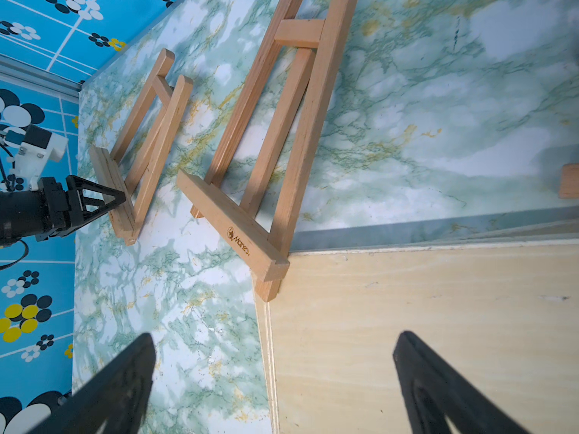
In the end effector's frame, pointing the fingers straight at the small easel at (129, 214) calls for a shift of 0.235 meters to the left and 0.117 meters down.
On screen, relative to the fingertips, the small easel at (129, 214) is higher.
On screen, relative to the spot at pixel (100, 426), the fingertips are higher.
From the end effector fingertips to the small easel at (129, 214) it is 0.403 meters.
